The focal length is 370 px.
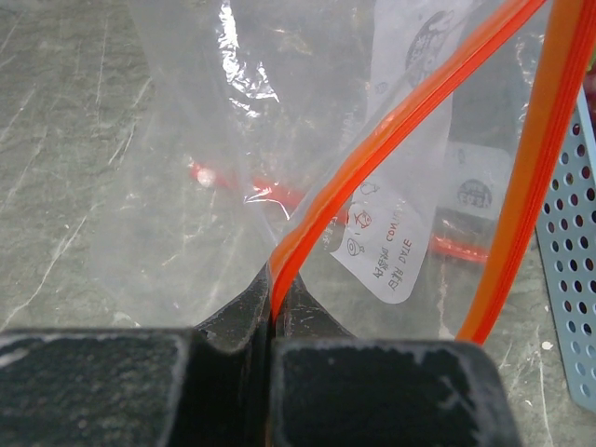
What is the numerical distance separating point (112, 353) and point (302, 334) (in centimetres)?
5.3

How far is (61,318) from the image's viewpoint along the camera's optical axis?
295 mm

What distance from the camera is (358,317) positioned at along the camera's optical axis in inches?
11.45

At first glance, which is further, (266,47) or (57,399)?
(266,47)

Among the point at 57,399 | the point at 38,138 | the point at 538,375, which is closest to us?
the point at 57,399

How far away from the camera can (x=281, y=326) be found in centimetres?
9.0

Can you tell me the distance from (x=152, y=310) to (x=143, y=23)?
10.24 inches

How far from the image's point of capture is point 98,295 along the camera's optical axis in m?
0.30

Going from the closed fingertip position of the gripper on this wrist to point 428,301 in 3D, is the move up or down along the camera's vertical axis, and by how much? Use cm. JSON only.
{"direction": "down", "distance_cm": 4.2}

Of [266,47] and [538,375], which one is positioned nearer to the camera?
[538,375]

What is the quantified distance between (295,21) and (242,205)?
0.18 m

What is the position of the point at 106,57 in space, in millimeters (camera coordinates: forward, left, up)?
(330, 174, 154)

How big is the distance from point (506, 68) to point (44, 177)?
413mm

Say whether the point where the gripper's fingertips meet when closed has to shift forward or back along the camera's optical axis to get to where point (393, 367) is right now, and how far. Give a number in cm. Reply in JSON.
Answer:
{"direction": "back", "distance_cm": 11.6}

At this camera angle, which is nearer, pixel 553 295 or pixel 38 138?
pixel 553 295

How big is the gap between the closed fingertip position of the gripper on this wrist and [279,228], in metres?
0.15

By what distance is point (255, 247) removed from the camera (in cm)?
30.1

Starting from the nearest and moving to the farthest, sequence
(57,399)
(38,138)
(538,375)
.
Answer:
(57,399), (538,375), (38,138)

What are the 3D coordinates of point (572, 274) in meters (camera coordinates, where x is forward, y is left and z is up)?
(0.259, -0.198, -0.035)

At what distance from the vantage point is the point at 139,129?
318mm

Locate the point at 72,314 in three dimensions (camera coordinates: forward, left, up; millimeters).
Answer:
(295, 184, -72)

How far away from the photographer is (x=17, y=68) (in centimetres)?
32.9

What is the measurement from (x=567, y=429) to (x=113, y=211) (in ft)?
1.31

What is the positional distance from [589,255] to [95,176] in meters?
0.38

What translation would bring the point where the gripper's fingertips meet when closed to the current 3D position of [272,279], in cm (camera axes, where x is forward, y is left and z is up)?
(-2.8, 0.9, 0.1)

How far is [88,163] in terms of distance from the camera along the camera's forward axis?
31.4cm

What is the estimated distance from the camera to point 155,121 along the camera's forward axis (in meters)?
0.32
